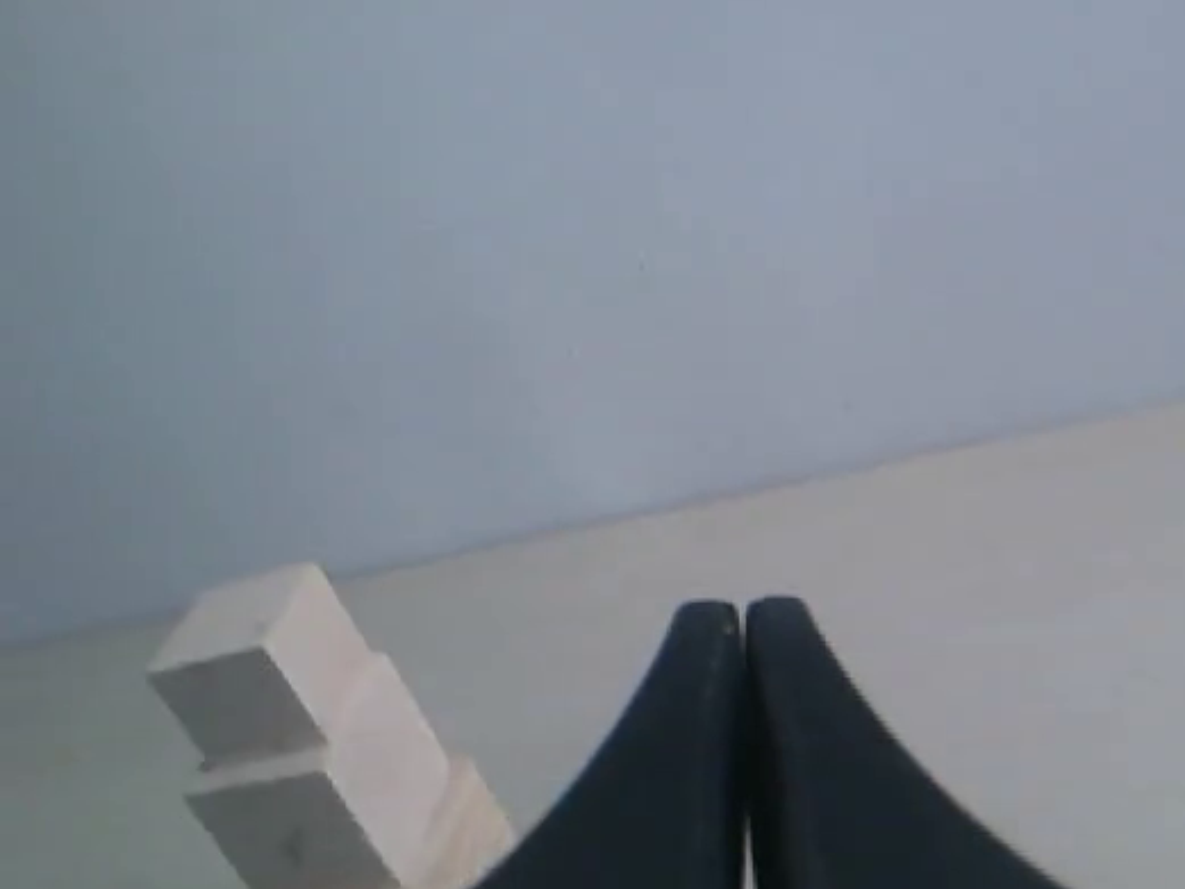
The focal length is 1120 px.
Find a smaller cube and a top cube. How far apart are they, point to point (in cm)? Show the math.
Smaller cube: pixel (315, 824), depth ≈ 33.5 cm
Top cube: pixel (255, 671), depth ≈ 32.1 cm
Gap across the image ≈ 5.0 cm
Depth gap = 33.5 - 32.1 = 1.4 cm
Total distance = √(gap across the image² + depth gap²) = √(5.0² + 1.4²) = 5.2 cm
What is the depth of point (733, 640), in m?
0.105
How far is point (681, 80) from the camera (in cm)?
61.5
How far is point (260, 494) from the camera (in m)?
0.794
